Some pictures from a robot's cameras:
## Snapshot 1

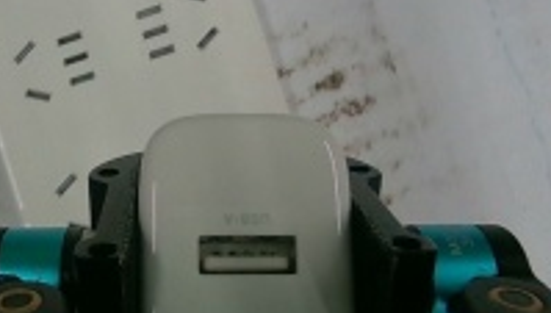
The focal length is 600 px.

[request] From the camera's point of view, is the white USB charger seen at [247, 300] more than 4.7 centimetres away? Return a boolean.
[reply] True
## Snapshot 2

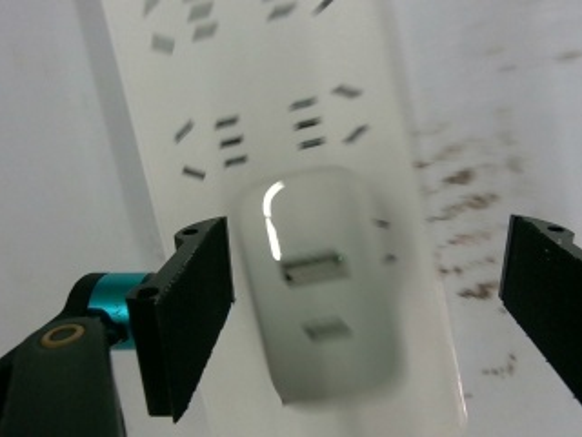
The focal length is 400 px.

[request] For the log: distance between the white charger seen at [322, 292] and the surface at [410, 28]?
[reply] 10.3 centimetres
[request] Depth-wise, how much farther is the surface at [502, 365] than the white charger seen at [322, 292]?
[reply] 2.2 centimetres
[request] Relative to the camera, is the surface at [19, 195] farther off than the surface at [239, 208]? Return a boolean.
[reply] True
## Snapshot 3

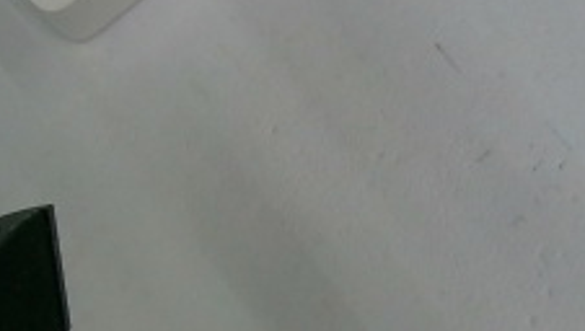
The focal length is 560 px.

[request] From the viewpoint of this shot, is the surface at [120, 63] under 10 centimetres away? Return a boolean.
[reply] False
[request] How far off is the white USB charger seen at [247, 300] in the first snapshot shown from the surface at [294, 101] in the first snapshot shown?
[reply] 13.3 centimetres
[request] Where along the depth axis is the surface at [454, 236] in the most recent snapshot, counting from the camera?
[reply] 21.1 centimetres
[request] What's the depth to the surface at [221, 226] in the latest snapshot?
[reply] 20.5 centimetres
